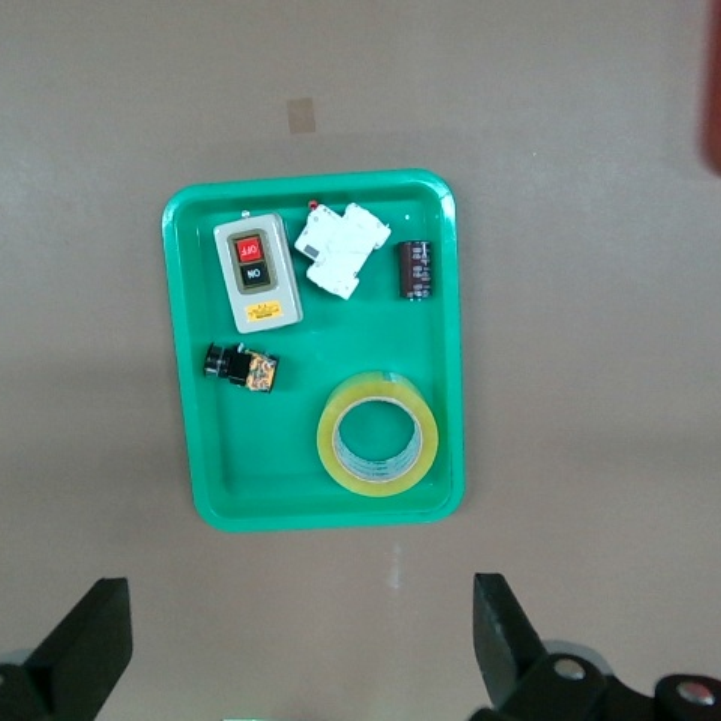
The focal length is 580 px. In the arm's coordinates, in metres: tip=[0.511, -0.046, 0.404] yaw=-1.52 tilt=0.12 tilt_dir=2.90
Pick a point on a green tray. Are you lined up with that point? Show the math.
Green tray: at (257, 476)
Spot straight below the gripper: (344, 346)
Offset right in the image ≈ -0.092 m
Offset up in the image ≈ -0.134 m
Image right, in the arm's axes = (cos(yaw), sin(yaw)) = (cos(-1.52), sin(-1.52)) = (0.051, -0.999)
Image up, in the arm's axes = (-sin(yaw), cos(yaw)) = (0.999, 0.051)
Move = offset right * image right + offset up * image up = -0.092 * (0.051, -0.999) + (-0.134) * (0.999, 0.051) = (-0.139, 0.085) m
Goal = tip + move = (0.511, -0.046) + (-0.139, 0.085) = (0.372, 0.039) m
Distance to move = sqrt((-0.139)^2 + 0.085^2) = 0.163 m
Lined up (within 0.02 m)? 0.163 >= 0.02, so no
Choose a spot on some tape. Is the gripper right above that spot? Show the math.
Tape: at (388, 476)
Spot straight below the gripper: (344, 346)
Offset right in the image ≈ 0.039 m
Offset up in the image ≈ -0.118 m
Image right, in the arm's axes = (cos(yaw), sin(yaw)) = (cos(-1.52), sin(-1.52)) = (0.051, -0.999)
Image up, in the arm's axes = (-sin(yaw), cos(yaw)) = (0.999, 0.051)
Move = offset right * image right + offset up * image up = 0.039 * (0.051, -0.999) + (-0.118) * (0.999, 0.051) = (-0.116, -0.045) m
Goal = tip + move = (0.511, -0.046) + (-0.116, -0.045) = (0.395, -0.091) m
Distance to move = sqrt((-0.116)^2 + (-0.045)^2) = 0.124 m
Lined up (within 0.02 m)? 0.124 >= 0.02, so no
